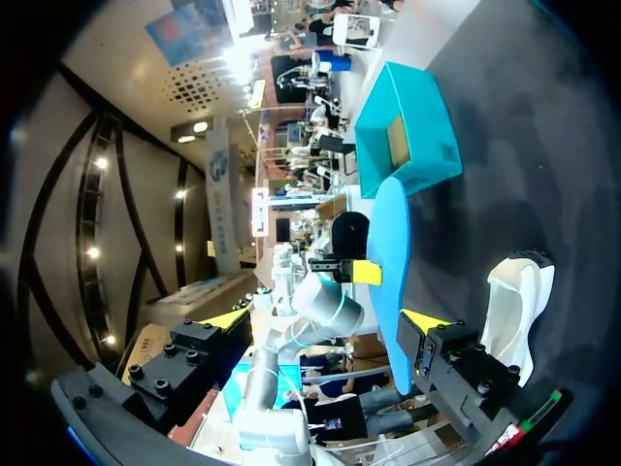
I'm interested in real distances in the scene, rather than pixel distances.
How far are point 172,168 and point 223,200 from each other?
2.130 meters

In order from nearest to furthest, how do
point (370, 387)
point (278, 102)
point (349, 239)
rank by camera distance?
point (349, 239) < point (370, 387) < point (278, 102)

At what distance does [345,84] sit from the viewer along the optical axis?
3.593m

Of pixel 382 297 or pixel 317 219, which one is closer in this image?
pixel 382 297

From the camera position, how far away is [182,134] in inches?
192.18

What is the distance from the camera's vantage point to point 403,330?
9.7cm

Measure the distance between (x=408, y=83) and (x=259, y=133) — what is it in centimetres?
656.1

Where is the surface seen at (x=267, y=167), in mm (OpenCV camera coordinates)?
(-1892, -2356, 6293)

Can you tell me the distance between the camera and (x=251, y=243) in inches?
271.11

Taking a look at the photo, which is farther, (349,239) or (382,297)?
(349,239)

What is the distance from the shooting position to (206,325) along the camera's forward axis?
76 mm

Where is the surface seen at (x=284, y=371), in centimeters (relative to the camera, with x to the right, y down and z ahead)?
(-29.3, 97.8, 125.9)

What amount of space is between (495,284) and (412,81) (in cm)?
46.3

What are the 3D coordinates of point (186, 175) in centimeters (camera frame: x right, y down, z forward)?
(-458.8, -211.4, 544.6)

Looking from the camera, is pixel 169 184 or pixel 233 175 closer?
pixel 169 184

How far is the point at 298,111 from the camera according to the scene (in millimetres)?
5499

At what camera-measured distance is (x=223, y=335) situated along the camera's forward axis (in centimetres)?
7.7

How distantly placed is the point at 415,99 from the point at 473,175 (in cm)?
20.7

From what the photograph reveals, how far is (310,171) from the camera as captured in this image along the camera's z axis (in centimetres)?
505.7

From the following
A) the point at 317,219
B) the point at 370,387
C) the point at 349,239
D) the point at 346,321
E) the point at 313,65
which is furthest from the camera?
the point at 313,65

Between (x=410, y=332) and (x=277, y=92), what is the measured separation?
696.4 centimetres

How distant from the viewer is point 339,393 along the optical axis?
1.838 meters

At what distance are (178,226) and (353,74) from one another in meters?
6.325
